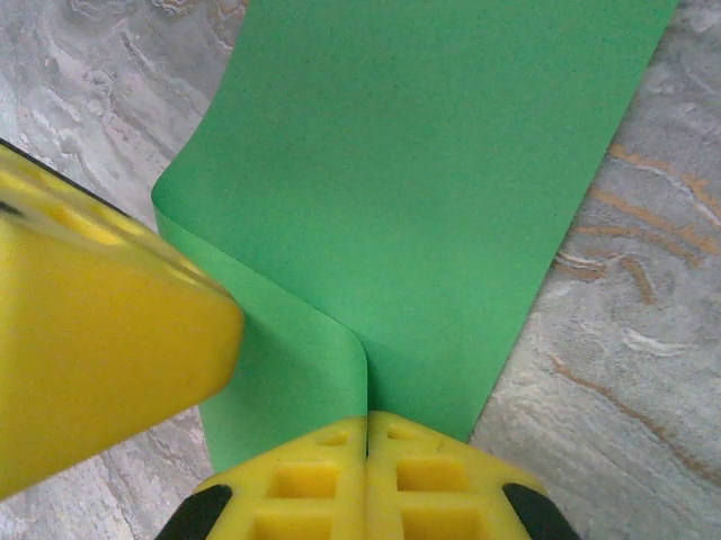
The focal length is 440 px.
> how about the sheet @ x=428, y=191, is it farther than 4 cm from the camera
Yep.
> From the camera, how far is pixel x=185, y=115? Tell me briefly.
Approximately 12.8 cm.
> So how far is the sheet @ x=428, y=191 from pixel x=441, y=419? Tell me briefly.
Just about 4.6 cm.
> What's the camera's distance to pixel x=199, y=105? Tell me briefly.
Depth: 12.5 cm.
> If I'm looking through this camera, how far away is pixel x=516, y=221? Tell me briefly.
The depth is 8.3 cm.
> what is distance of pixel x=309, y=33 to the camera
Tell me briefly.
10.6 cm, roughly.
